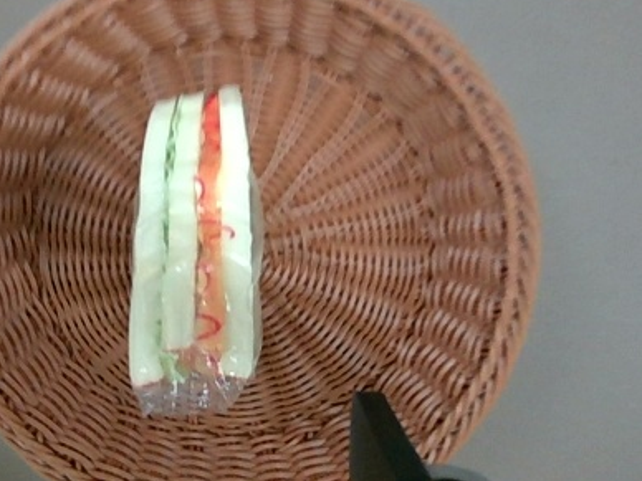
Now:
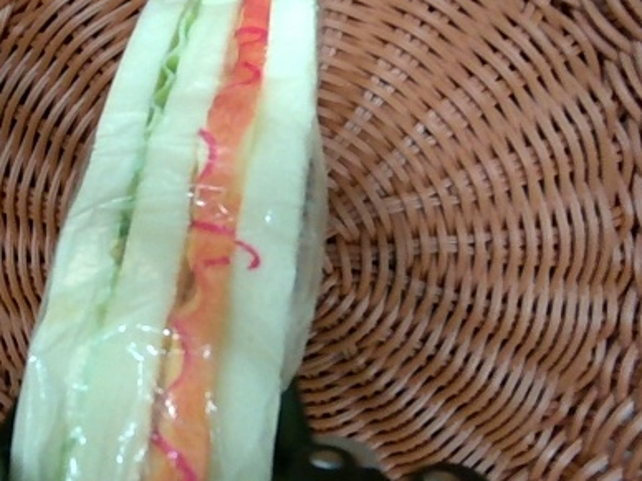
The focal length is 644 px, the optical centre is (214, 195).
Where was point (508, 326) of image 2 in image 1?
[369, 275]
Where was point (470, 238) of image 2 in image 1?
[341, 226]
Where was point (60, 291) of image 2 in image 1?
[138, 257]
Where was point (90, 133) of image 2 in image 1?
[116, 187]
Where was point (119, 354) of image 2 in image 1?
[172, 279]
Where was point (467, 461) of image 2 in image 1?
[359, 362]
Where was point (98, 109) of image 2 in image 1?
[121, 173]
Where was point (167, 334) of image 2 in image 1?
[192, 268]
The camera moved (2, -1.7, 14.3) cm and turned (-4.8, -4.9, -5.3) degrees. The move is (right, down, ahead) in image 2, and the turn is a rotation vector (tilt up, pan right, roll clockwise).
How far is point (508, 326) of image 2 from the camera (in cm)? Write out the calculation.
Match in image 1: (369, 275)
Lens distortion: small
Corrected for the turn = (369, 275) rotated by (4.8, 4.9, 5.3) degrees = (421, 239)
Disparity in x = 421 - 508 = -87 px
Pixels from centre = 421 - 214 = 207 px
Depth = (focal length · move right - pixels from centre · move ahead) / disparity = (644 · 2 - 207 · 14.3) / (-87) = (1288 - 2960.1) / (-87) = -1672.1 / (-87) = 19.2 cm
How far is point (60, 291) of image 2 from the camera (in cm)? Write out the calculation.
Match in image 1: (138, 257)
Lens distortion: small
Corrected for the turn = (138, 257) rotated by (4.8, 4.9, 5.3) degrees = (191, 198)
Disparity in x = 191 - 60 = 131 px
Pixels from centre = 191 - 214 = -23 px
Depth = (focal length · move right - pixels from centre · move ahead) / disparity = (644 · 2 - (-23) · 14.3) / 131 = (1288 - (-328.9)) / 131 = 1616.9 / 131 = 12.3 cm
